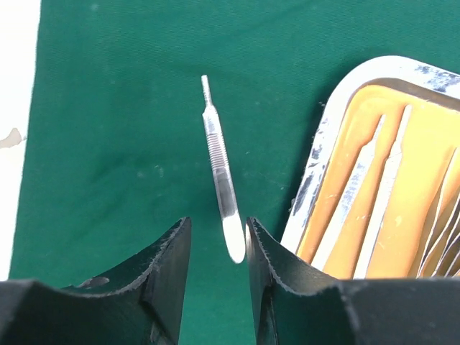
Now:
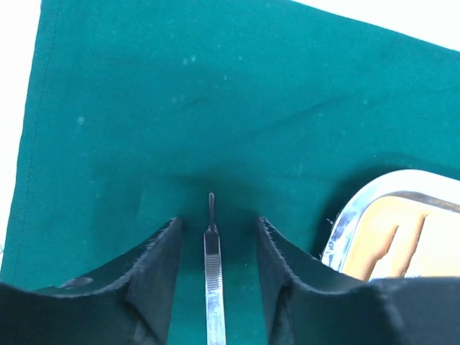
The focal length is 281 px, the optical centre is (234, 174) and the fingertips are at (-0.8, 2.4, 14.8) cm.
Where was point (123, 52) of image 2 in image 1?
out of view
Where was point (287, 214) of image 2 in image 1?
[284, 102]
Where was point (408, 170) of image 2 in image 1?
[389, 56]
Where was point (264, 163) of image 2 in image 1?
[263, 54]
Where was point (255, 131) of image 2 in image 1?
[255, 24]
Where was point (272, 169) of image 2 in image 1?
[270, 60]
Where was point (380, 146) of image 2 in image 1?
[366, 40]
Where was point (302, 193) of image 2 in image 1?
[296, 82]
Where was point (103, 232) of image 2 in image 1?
[118, 118]
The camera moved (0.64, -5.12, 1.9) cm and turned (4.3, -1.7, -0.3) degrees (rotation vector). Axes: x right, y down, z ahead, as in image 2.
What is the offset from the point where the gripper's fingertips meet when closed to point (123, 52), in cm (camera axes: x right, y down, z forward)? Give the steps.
In image 1: out of view, so can't triangulate
Depth ≈ 13.5 cm
Right of the camera = (x - centre x) · depth / focal length = (123 - 234) · 13.5 / 281 = -5.3 cm
Down from the camera = (y - centre y) · depth / focal length = (52 - 174) · 13.5 / 281 = -5.9 cm
From the fingertips = (right, down, depth) - fingertips = (-5.3, -5.9, 13.5) - (-0.8, 2.4, 14.8) = (-4.5, -8.3, -1.3) cm
Between the fingers? no
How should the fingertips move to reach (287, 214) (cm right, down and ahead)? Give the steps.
In image 1: (284, 102)
Lens distortion: small
With the camera's turn undone = (284, 102) rotated by (-4.3, 1.7, 0.3) degrees = (292, 124)
Shift in y = 124 - 214 = -90 px
Pixels from centre = 124 - 174 = -50 px
Depth = (focal length · move down - pixels from centre · move ahead) / shift = (281 · (-5.12) - (-50) · 1.9) / (-90) = (-1438.72 - (-95)) / (-90) = -1343.72 / (-90) = 14.9 cm
Right of the camera = (x - centre x) · depth / focal length = (287 - 234) · 14.9 / 281 = 2.8 cm
Down from the camera = (y - centre y) · depth / focal length = (214 - 174) · 14.9 / 281 = 2.1 cm
From the fingertips = (right, down, depth) - fingertips = (2.8, 2.1, 14.9) - (-0.8, 2.4, 14.8) = (3.6, -0.3, 0.1) cm
Between the fingers? maybe
